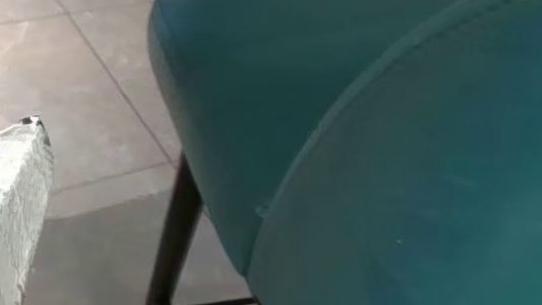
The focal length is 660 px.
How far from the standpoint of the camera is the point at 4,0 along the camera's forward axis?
165.8 centimetres

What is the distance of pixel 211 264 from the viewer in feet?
3.691

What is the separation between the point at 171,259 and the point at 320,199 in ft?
1.614

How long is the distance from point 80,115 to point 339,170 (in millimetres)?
1179

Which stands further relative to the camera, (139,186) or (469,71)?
(139,186)

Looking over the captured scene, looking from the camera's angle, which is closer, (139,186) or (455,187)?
(455,187)

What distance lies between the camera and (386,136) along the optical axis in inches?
9.87

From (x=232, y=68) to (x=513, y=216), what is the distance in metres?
0.267

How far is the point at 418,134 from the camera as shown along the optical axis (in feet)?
0.802

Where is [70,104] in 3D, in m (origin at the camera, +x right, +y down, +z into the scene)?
(-0.430, -0.101, 1.393)

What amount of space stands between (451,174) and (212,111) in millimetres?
230

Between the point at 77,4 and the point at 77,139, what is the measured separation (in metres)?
0.544

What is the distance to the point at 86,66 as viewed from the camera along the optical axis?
1.514m

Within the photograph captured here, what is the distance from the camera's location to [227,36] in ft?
1.670

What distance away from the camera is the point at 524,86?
0.221 m

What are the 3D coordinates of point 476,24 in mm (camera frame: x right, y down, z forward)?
(64, -40, 207)

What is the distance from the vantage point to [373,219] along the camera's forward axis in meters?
0.282

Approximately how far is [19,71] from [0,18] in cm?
22.1

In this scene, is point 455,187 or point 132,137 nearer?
point 455,187

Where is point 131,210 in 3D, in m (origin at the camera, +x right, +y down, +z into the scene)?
(-0.252, 0.106, 1.174)

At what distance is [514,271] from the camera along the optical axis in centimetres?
29.3
